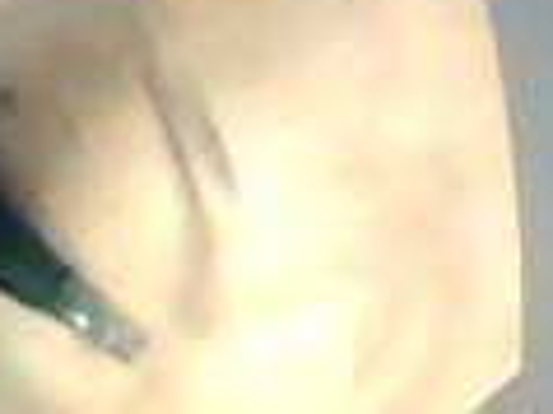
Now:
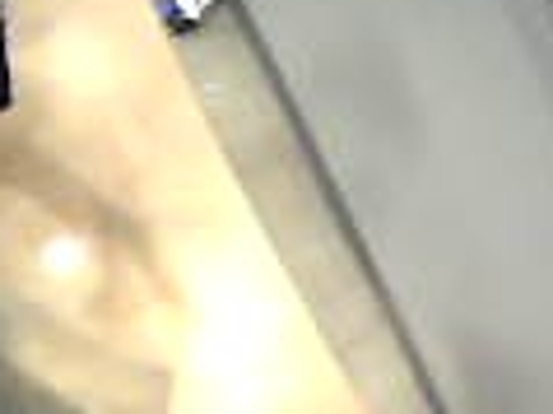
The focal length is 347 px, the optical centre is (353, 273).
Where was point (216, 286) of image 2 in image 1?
[446, 160]
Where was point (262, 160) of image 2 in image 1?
hidden
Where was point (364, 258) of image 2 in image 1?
hidden
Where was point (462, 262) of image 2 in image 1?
[552, 187]
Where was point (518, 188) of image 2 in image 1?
out of view
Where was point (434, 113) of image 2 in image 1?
out of view
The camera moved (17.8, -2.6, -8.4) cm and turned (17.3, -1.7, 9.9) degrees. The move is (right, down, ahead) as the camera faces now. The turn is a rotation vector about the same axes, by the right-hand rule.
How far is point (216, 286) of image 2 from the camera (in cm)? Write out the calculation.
Match in image 1: (446, 160)
Lens distortion: too large to triangulate
Depth ≈ 29.7 cm
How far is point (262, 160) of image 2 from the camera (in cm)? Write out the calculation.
Match in image 1: hidden, so can't triangulate
Depth ≈ 104.3 cm
